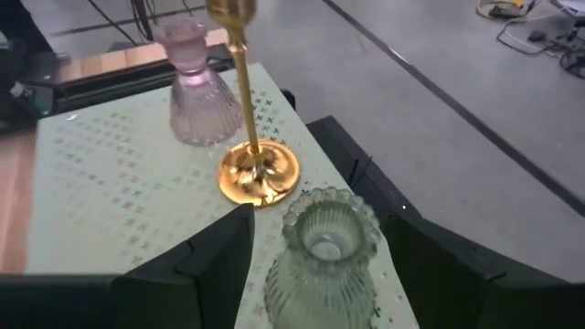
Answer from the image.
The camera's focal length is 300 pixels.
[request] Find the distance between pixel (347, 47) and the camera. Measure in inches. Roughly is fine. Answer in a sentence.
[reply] Pixel (347, 47) is at a depth of 84 in.
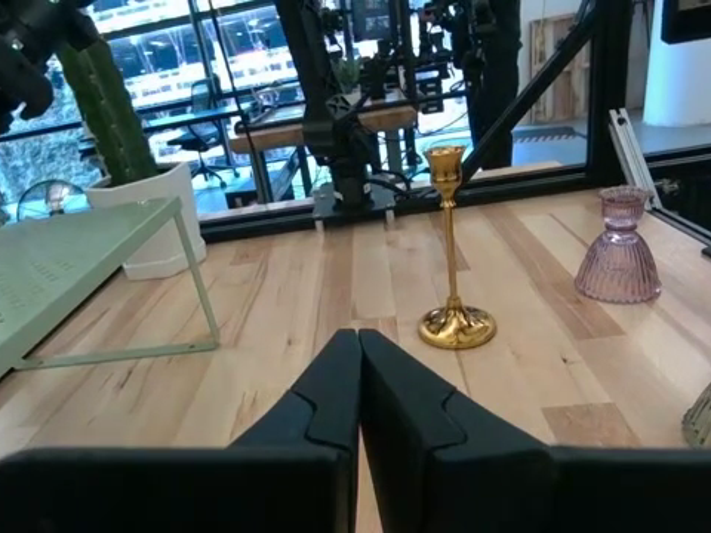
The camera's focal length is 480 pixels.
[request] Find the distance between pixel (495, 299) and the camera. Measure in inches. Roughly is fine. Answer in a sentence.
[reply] Pixel (495, 299) is at a depth of 19 in.
